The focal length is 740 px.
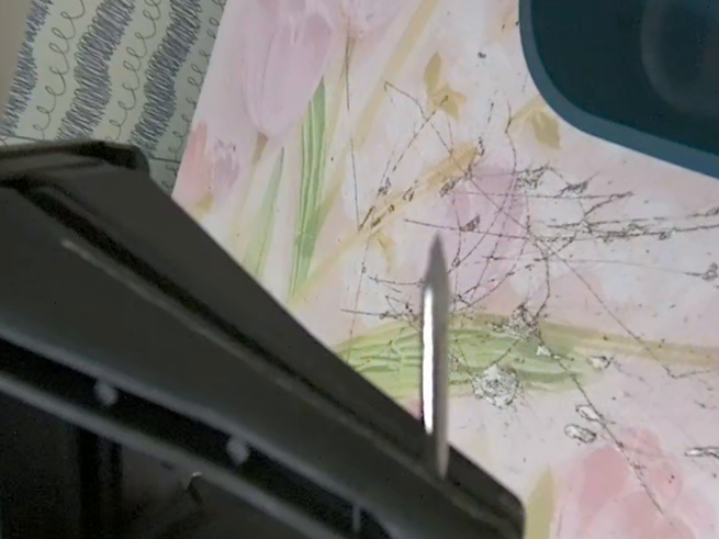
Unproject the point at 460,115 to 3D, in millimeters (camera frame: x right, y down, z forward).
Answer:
(52, -71, 369)

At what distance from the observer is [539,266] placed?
328mm

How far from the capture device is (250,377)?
0.278 feet

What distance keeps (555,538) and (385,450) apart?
0.859 ft

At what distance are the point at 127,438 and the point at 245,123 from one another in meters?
0.463

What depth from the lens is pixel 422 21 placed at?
1.293 feet

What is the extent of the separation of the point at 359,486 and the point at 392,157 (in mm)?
337

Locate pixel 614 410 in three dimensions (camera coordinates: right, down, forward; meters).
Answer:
(0.105, 0.054, 0.295)

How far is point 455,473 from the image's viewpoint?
3.36 inches

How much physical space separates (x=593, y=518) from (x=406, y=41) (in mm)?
245

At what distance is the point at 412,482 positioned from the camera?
0.081 meters

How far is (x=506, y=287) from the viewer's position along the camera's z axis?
13.47 inches

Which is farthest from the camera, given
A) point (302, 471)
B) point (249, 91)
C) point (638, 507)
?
point (249, 91)

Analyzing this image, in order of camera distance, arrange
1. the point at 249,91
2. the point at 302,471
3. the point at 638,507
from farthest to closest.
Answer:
the point at 249,91, the point at 638,507, the point at 302,471

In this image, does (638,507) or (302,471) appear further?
(638,507)

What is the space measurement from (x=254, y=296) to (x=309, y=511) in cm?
3.0

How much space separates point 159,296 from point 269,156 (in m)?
0.420

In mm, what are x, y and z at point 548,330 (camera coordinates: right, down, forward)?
(84, 26, 322)

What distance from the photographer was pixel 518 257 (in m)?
0.337

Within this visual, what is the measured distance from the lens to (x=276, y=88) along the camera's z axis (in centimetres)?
50.0

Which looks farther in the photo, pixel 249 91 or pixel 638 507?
pixel 249 91

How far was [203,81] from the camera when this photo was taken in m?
0.635
